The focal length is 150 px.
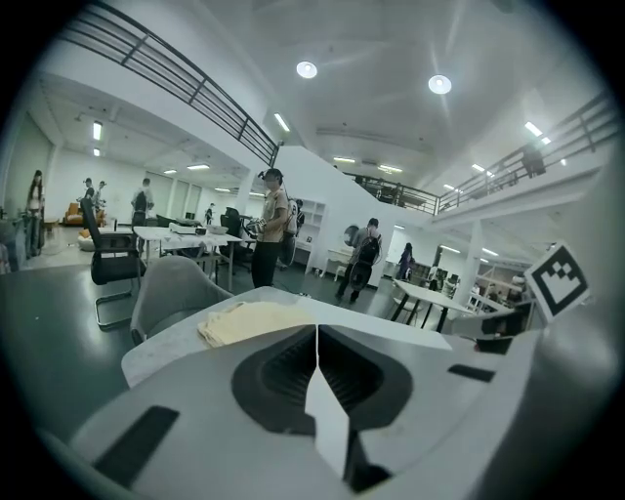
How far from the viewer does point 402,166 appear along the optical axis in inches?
270.43

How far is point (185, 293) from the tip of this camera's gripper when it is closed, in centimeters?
83.4

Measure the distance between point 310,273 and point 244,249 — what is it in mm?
1842

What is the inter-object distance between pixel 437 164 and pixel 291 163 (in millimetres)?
6587

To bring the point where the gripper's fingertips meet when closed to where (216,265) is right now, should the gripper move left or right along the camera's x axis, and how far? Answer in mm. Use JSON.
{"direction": "left", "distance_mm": 1458}

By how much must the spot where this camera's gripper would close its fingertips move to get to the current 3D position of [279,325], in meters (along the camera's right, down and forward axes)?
(-0.115, 0.178, 0.306)

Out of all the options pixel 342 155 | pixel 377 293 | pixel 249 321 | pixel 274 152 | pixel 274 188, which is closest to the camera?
pixel 249 321

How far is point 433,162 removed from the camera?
5409mm

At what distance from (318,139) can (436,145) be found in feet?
19.514

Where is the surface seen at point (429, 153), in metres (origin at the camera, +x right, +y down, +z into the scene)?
(5.333, -4.501, 5.106)

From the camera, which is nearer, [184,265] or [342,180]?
[184,265]

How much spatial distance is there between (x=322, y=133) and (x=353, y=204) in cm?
553.6

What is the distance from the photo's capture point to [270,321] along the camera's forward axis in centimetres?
41.6

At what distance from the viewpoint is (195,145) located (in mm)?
2495

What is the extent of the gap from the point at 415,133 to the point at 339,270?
6.485m

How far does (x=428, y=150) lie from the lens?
498.1 centimetres

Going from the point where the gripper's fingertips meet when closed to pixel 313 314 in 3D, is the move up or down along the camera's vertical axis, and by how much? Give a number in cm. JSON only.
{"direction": "down", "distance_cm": 21.5}

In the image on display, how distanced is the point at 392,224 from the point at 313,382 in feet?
14.289

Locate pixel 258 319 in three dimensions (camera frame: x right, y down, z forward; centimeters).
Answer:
(-17.1, 21.2, 40.7)

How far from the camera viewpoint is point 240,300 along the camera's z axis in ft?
1.773

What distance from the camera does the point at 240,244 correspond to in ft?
9.475

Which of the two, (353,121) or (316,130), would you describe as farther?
(316,130)

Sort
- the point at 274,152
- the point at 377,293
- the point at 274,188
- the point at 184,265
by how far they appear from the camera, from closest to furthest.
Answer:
the point at 184,265 → the point at 274,188 → the point at 377,293 → the point at 274,152

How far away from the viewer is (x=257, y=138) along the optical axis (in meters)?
3.893

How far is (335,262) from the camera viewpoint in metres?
4.178

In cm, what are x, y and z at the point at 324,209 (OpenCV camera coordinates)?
(28.3, -115.2, 407.6)
